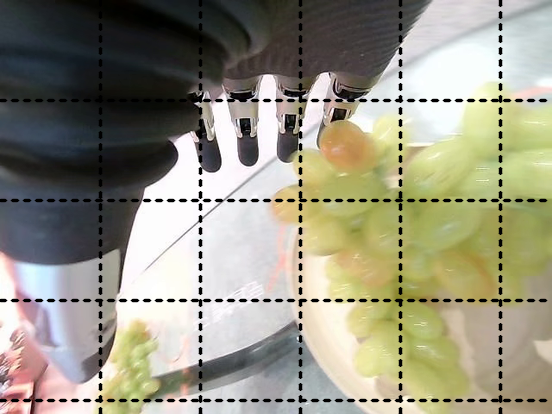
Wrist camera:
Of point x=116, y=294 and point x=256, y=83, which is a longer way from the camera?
Point x=256, y=83.
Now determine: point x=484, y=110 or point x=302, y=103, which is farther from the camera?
Point x=302, y=103.
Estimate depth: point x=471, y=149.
Approximately 10.6 centimetres.
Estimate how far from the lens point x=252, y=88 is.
Approximately 12.5 centimetres.
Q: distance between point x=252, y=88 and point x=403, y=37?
Approximately 6.5 centimetres.
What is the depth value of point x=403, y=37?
Approximately 7.8 centimetres.
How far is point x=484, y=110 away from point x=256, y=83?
Approximately 9.0 centimetres.
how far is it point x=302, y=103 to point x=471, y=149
Approximately 8.1 centimetres.
